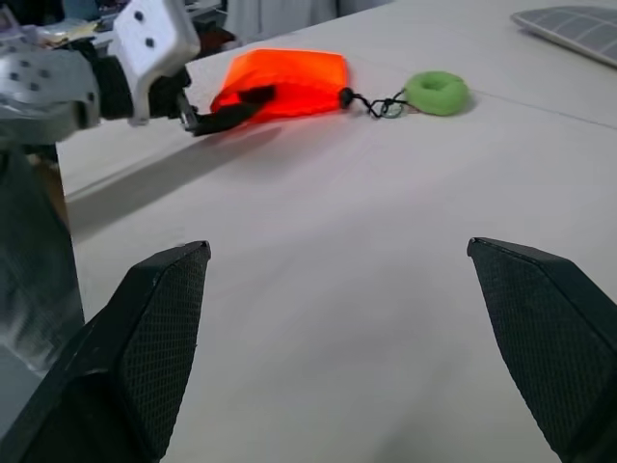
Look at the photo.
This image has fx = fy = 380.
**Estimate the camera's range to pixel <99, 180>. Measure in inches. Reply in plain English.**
Pixel <99, 180> appears at a camera distance of 14.1 in.

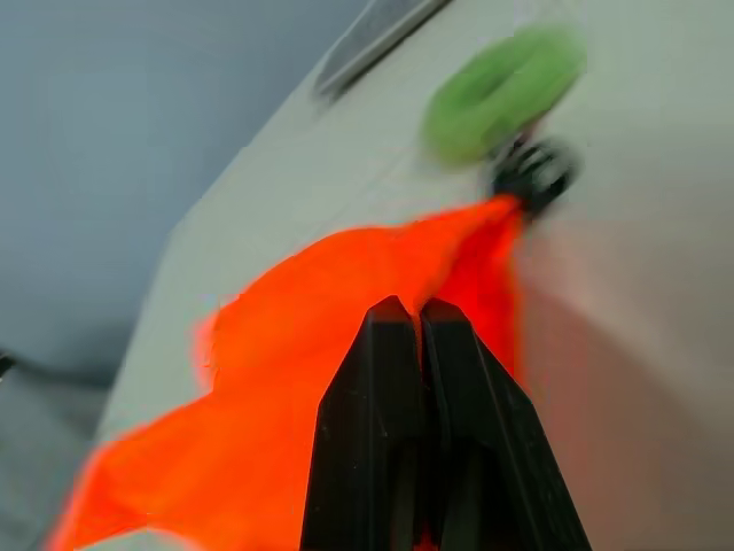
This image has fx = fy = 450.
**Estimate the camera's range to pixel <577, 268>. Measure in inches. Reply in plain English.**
Pixel <577, 268> appears at a camera distance of 5.5 in.

